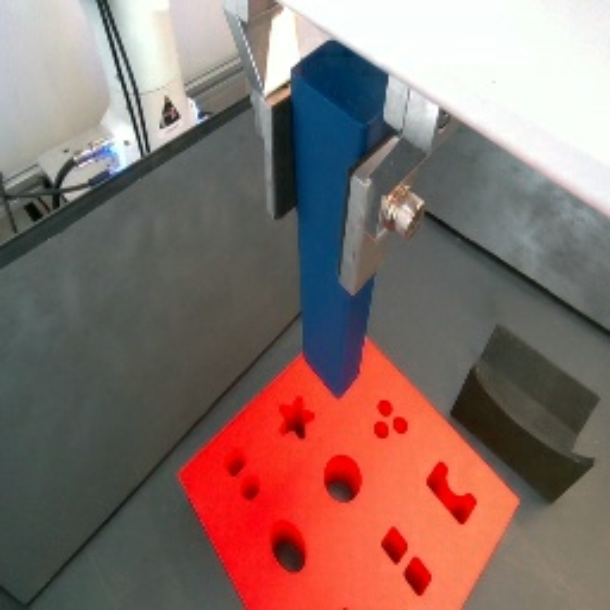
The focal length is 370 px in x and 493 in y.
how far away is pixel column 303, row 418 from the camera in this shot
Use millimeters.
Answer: approximately 396 mm
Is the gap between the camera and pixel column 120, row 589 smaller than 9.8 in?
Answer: no
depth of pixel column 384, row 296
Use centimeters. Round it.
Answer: approximately 54 cm
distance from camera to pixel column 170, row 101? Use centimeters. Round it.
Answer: approximately 56 cm
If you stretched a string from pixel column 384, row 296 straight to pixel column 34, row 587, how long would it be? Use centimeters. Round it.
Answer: approximately 47 cm
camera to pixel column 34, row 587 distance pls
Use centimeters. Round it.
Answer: approximately 34 cm
